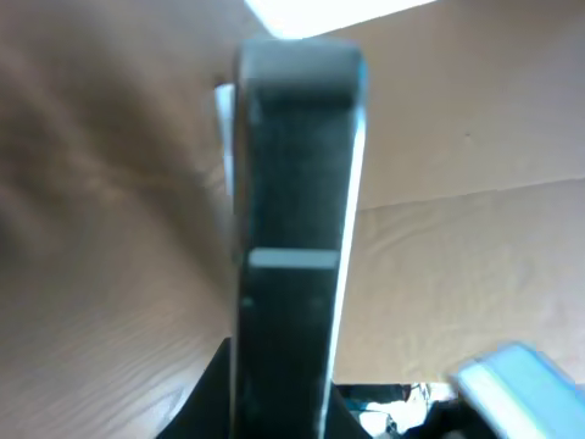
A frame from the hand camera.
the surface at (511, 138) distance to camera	32.5 inches
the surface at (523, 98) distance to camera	32.1 inches
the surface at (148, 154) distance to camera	14.2 inches
